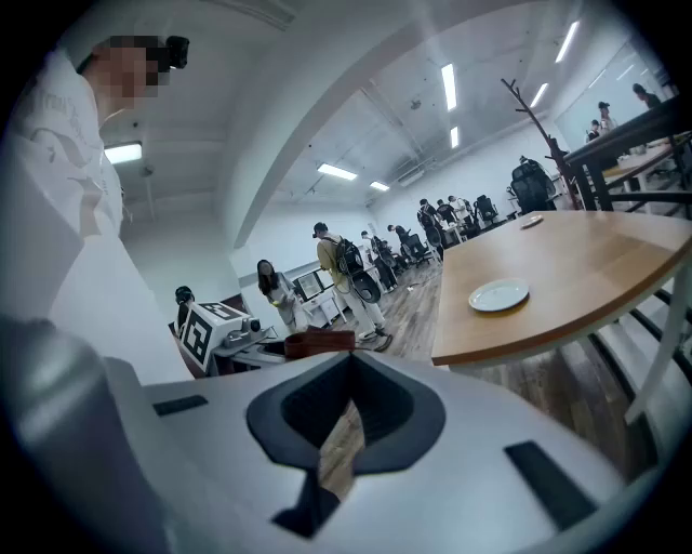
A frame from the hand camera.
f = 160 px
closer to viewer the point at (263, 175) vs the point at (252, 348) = The point at (252, 348)
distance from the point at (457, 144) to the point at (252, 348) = 21.2 ft
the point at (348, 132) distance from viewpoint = 8.7 ft
